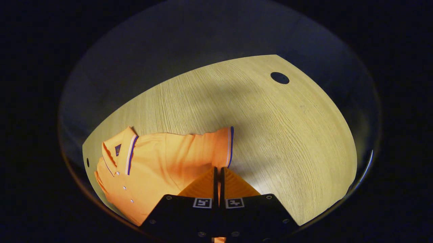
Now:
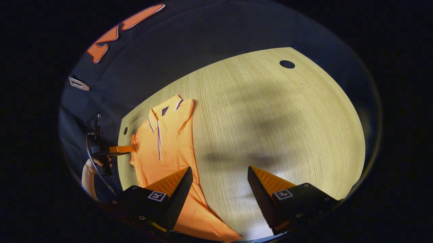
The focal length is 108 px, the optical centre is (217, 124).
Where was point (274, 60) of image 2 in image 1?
[263, 71]
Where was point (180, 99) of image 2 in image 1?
[134, 135]
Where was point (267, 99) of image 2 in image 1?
[269, 137]
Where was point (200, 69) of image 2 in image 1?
[161, 83]
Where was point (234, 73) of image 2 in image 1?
[212, 91]
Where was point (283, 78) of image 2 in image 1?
[283, 100]
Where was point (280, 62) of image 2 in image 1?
[271, 74]
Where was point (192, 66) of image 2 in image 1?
[150, 80]
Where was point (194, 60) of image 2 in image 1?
[152, 71]
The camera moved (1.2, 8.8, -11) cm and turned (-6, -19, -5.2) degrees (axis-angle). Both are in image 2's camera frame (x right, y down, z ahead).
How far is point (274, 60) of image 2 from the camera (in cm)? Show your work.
Same point in image 1: (263, 71)
Lens distortion: too large to triangulate
Estimated depth ≈ 28.5 cm
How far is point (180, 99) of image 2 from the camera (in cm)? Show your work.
Same point in image 1: (134, 135)
Lens distortion: too large to triangulate
Estimated depth ≈ 35.4 cm
